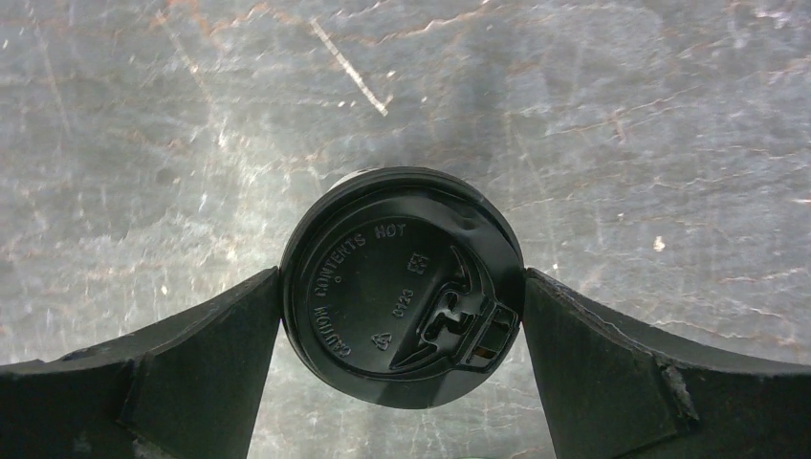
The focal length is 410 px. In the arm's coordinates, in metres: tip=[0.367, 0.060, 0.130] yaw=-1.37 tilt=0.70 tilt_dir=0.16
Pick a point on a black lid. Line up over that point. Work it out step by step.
Black lid: pixel (404, 263)
Going straight down, the gripper lands at: (399, 277)
Error right in the image ≈ 0.002 m
Error up in the image ≈ 0.008 m
Image right, in the arm's axes = (cos(yaw), sin(yaw)) = (cos(-1.37), sin(-1.37)) = (0.199, -0.980)
Image up, in the arm's axes = (-sin(yaw), cos(yaw)) = (0.980, 0.199)
Move = error right × image right + error up × image up = 0.002 × (0.199, -0.980) + 0.008 × (0.980, 0.199) = (0.008, 0.000) m
New position = tip + move = (0.367, 0.060) + (0.008, 0.000) = (0.375, 0.060) m
Length of the move = √(0.008² + 0.000²) = 0.008 m
Lined up before the move (within 0.02 m)? 0.008 < 0.02, so yes
